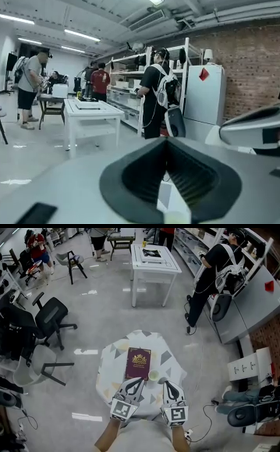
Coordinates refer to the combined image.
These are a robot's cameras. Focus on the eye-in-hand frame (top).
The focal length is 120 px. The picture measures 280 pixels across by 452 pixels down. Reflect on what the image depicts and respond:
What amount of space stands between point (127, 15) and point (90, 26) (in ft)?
5.373

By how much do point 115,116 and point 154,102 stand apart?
0.468m

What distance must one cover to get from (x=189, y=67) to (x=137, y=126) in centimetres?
169.0

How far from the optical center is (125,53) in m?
3.980

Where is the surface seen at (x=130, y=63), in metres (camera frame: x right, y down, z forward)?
(-0.322, -1.450, 3.389)

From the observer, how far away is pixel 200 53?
183.7cm

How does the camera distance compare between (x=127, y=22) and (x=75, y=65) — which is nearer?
(x=127, y=22)

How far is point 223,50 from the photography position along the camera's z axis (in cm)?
157.1

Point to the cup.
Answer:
[177,221]

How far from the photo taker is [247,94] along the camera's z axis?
139.5cm

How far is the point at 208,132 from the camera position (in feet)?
4.957

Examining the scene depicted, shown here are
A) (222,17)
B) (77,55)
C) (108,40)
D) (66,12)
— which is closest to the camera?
(222,17)

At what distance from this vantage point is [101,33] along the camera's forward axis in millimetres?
3680

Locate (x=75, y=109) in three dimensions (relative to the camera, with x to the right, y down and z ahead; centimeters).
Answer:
(-66.7, 0.0, 119.7)

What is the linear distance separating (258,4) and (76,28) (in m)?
5.142

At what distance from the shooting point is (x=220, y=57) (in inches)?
64.65

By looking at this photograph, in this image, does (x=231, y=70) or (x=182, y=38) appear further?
(x=182, y=38)

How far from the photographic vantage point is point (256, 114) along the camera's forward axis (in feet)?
0.386
